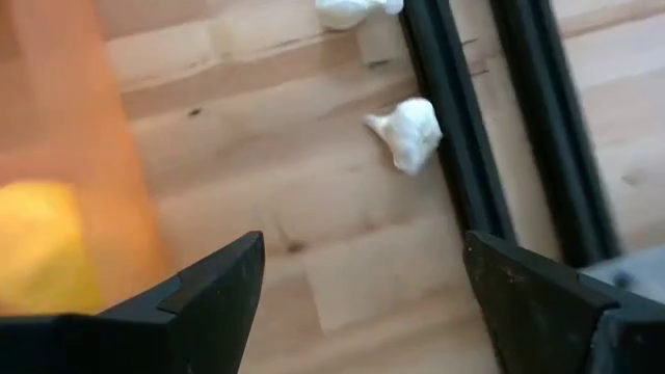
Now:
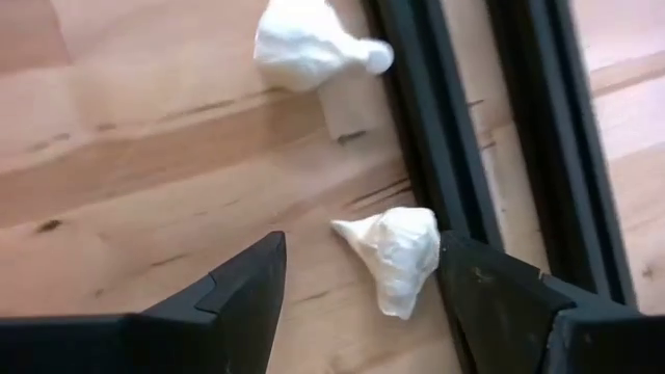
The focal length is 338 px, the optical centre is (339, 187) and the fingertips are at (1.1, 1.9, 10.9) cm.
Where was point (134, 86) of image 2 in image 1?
[243, 30]
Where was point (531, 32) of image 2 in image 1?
out of view
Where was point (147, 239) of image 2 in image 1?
[248, 122]
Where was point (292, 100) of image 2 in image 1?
[338, 38]
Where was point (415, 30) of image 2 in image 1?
out of view
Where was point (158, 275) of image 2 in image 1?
[254, 146]
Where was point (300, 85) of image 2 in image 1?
[343, 23]
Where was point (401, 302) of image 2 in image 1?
[408, 159]
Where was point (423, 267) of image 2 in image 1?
[425, 136]
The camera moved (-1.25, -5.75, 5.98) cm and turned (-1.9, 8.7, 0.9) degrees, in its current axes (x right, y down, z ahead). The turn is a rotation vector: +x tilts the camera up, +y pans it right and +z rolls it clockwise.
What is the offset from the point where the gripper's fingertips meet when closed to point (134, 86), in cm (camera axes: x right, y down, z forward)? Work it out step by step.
Same point in image 1: (243, 30)
Lens distortion: small
Without the rotation = (243, 30) rotated by (1.9, -8.7, -0.9) degrees = (180, 8)
Disparity in y = 8 − 86 = -78 px
Pixels from centre = 8 − 187 = -179 px
Depth = (focal length × move down − pixels from centre × move ahead) ÷ disparity = (338 × (-5.75) − (-179) × 5.98) ÷ (-78) = (-1943.5 − (-1070.42)) ÷ (-78) = -873.08 ÷ (-78) = 11.2 cm
Right of the camera = (x − centre x) × depth ÷ focal length = (134 − 339) × 11.2 ÷ 338 = -6.8 cm
Down from the camera = (y − centre y) × depth ÷ focal length = (86 − 187) × 11.2 ÷ 338 = -3.3 cm
Offset = (right, down, depth) − fingertips = (-6.8, -3.3, 11.2) − (1.1, 1.9, 10.9) = (-7.9, -5.2, 0.3) cm
Would the fingertips close on that exact spot? no
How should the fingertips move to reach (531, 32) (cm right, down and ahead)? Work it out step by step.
Same point in image 1: out of view, so can't triangulate
Depth ≈ 13.3 cm
Right of the camera = (x − centre x) × depth ÷ focal length = (531 − 339) × 13.3 ÷ 338 = 7.6 cm
Down from the camera = (y − centre y) × depth ÷ focal length = (32 − 187) × 13.3 ÷ 338 = -6.1 cm
Offset = (right, down, depth) − fingertips = (7.6, -6.1, 13.3) − (1.1, 1.9, 10.9) = (6.5, -8.0, 2.4) cm
Would the fingertips close on that exact spot? no
